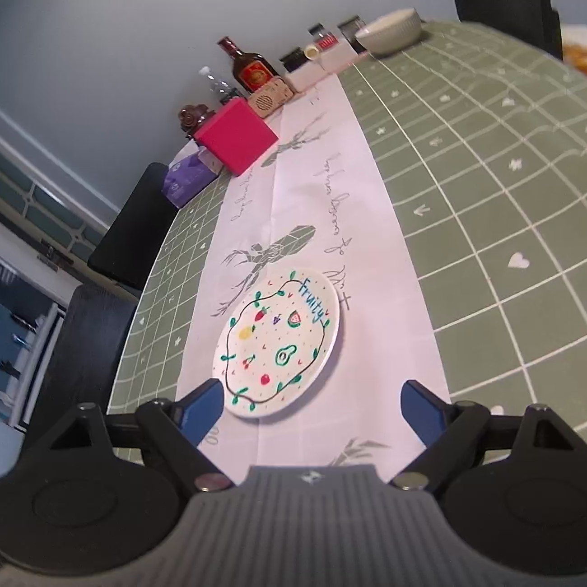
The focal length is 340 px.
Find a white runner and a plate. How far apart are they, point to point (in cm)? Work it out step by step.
White runner: pixel (321, 192), depth ≈ 39.3 cm
Plate: pixel (276, 341), depth ≈ 29.5 cm
Offset across the image ≈ 17.2 cm
Depth offset = 39.3 − 29.5 = 9.8 cm
Straight-line distance = √(offset across the image² + depth offset²) = √(17.2² + 9.8²) = 19.8 cm
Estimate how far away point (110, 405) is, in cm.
46.6
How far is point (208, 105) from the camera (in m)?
0.840
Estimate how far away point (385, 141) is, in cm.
37.4
